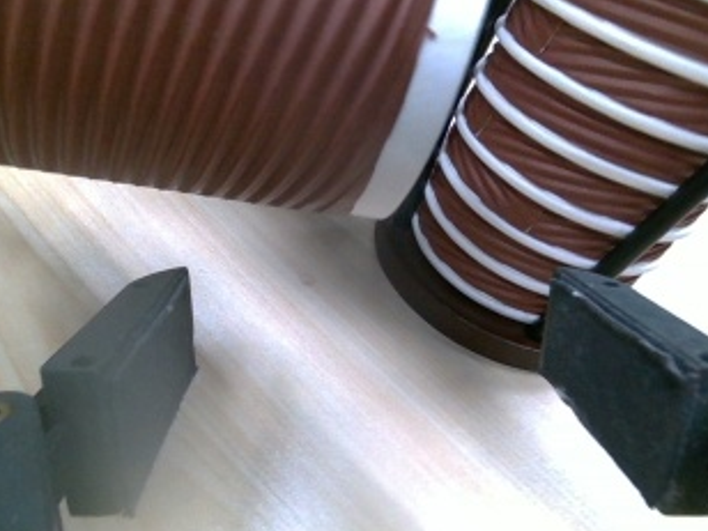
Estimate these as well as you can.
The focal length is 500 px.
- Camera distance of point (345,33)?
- 66 mm
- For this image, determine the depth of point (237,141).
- 73 mm
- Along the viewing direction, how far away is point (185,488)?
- 116 mm
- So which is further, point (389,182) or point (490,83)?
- point (490,83)
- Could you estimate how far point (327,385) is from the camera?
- 149 mm
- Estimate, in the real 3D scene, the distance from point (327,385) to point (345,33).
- 107 mm
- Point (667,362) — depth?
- 71 mm
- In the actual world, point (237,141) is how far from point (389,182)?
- 25 mm
